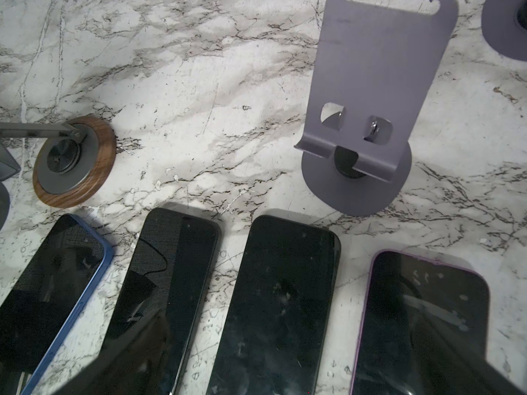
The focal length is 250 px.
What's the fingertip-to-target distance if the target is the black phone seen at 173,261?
5.9 inches
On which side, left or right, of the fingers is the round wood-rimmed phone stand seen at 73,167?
left
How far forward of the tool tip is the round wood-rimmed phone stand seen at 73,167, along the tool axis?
6.6 inches
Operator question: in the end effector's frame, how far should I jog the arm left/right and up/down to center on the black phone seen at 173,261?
left: 3.9 inches, then down: 2.2 inches
